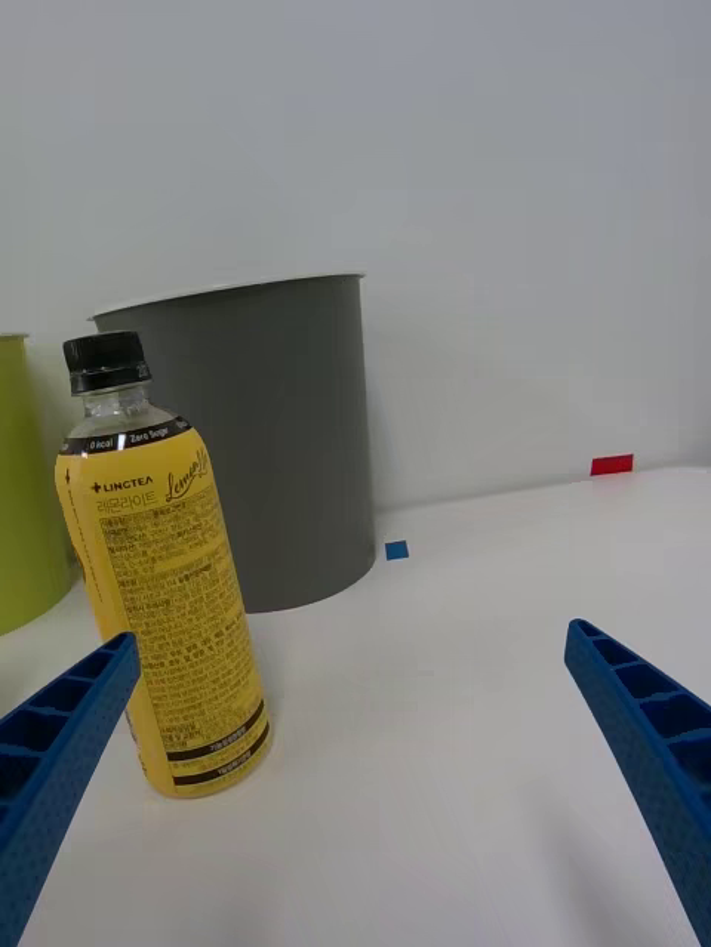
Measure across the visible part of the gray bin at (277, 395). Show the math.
Physical span ≈ 22.6 cm
Edge pixels: (226, 289), (267, 609)
Span in pixels = √((267 - 226)² + (609 - 289)²) = 323 px
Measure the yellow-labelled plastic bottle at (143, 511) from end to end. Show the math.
Physical span ≈ 20.4 cm
Edge pixels: (96, 335), (217, 790)
Span in pixels = √((217 - 96)² + (790 - 335)²) = 471 px
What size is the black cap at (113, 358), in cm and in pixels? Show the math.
Physical span ≈ 2.8 cm
Edge pixels: (68, 368), (142, 353)
Span in pixels = √((142 - 68)² + (368 - 353)²) = 76 px
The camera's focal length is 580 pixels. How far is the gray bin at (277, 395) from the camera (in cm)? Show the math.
Distance from the camera = focal length × physical span / span in pixels = 580 × 22.6 / 323 = 40.6 cm
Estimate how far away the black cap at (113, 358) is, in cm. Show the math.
Distance from the camera = focal length × physical span / span in pixels = 580 × 2.8 / 76 = 21.4 cm
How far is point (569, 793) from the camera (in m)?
0.24
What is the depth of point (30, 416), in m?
0.49
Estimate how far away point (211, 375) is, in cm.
36.6
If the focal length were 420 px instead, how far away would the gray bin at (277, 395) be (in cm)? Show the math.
Distance from the camera = focal length × physical span / span in pixels = 420 × 22.6 / 323 = 29.4 cm
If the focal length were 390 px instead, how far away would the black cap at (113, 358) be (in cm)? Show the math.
Distance from the camera = focal length × physical span / span in pixels = 390 × 2.8 / 76 = 14.4 cm
